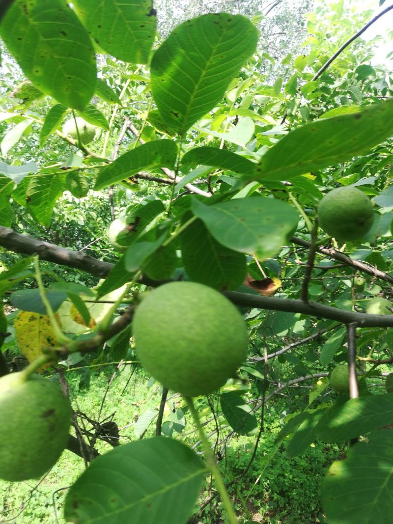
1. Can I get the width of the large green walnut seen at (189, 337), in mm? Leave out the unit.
49
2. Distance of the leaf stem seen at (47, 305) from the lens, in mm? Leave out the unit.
235
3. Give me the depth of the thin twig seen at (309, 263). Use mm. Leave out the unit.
298
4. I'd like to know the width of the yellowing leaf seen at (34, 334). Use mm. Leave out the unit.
42
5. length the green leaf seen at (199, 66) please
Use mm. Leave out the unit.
77
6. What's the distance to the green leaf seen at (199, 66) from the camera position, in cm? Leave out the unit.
29.2
